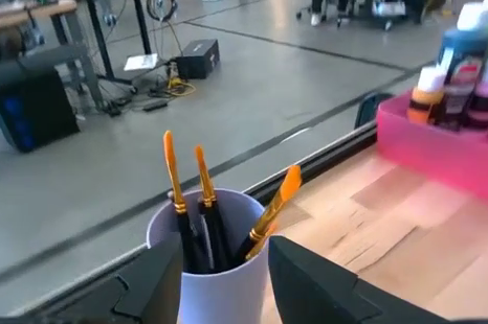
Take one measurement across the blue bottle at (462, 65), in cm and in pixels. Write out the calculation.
Physical size ≈ 5.2 cm
Edge pixels: (438, 58), (481, 71)
Apparent size = √((481 - 438)² + (71 - 58)²) = 45 px
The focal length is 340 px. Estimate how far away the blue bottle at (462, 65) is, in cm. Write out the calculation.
Depth = focal length · physical size / apparent size = 340 · 5.2 / 45 = 39.3 cm
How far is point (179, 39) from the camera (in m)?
4.013
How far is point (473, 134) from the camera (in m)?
0.456
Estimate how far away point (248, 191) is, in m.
0.413
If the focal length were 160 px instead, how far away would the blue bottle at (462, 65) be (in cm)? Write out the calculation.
Depth = focal length · physical size / apparent size = 160 · 5.2 / 45 = 18.5 cm
